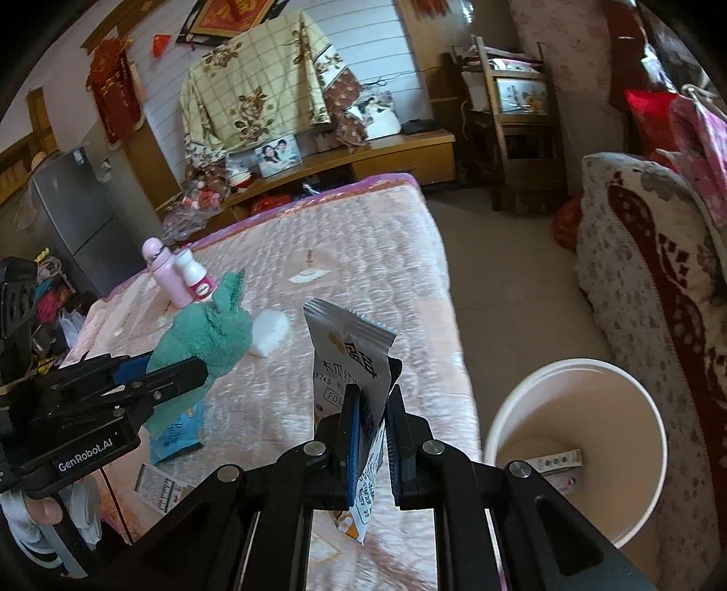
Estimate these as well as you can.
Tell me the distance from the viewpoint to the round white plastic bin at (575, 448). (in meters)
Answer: That's 0.378 meters.
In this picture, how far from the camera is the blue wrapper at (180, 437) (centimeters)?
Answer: It's 26.1 centimeters away.
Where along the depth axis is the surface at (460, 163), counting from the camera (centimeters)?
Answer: Roughly 142.0 centimeters.
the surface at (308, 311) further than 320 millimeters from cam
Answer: no
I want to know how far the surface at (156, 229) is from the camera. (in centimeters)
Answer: The surface at (156, 229) sits about 176.6 centimeters away.
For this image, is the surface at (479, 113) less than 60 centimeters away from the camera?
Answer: no
